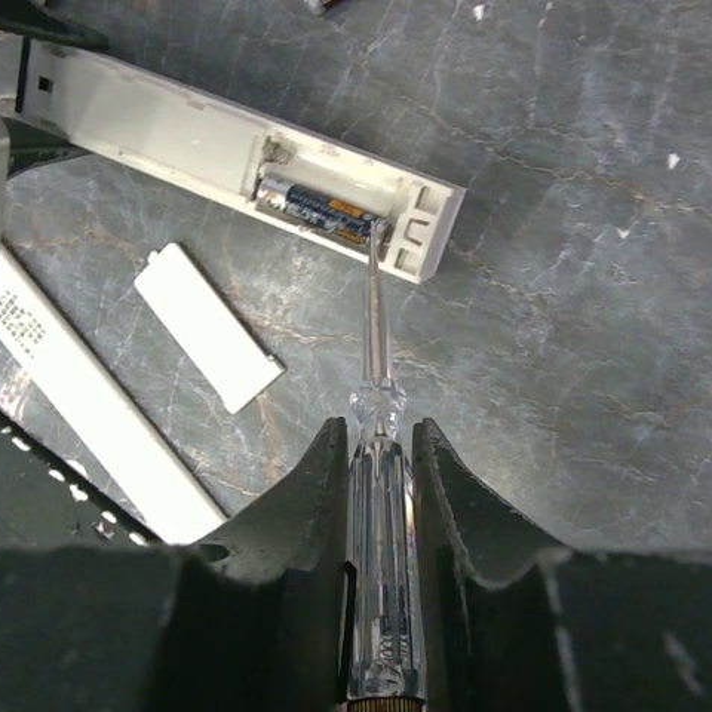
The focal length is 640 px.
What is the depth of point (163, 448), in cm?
24.7
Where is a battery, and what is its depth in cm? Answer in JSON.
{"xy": [334, 215], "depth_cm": 19.3}
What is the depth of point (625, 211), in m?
0.190
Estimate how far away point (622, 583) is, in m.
0.033
